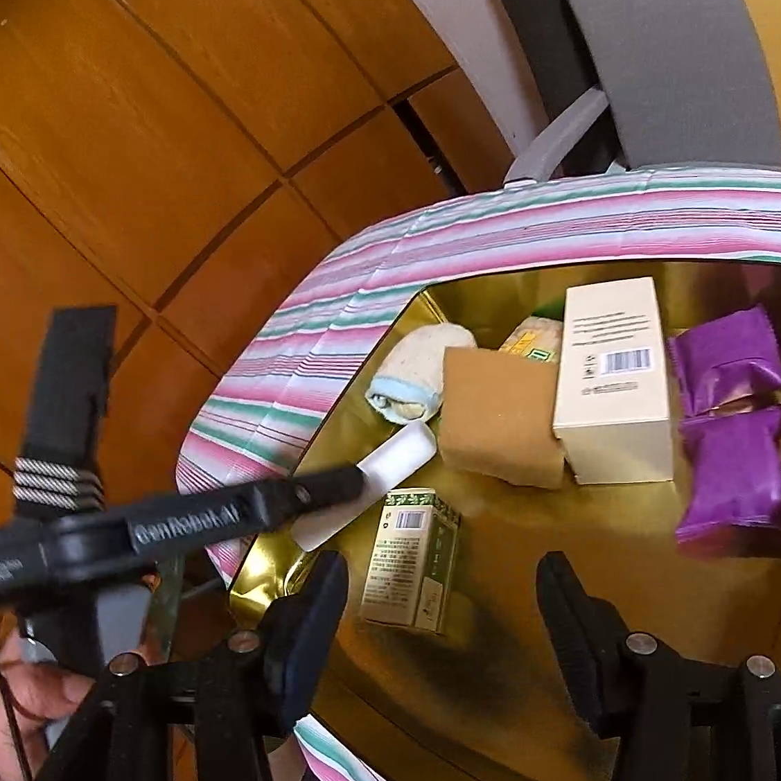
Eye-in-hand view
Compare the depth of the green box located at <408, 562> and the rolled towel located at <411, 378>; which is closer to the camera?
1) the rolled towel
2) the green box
2
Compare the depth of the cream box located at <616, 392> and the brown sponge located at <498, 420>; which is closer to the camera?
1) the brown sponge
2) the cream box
2
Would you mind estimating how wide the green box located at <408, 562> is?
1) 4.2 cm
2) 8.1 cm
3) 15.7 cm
1
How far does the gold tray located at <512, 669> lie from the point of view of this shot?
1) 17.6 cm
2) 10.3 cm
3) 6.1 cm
1
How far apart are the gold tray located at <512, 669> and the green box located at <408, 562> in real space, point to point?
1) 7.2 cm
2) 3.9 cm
1
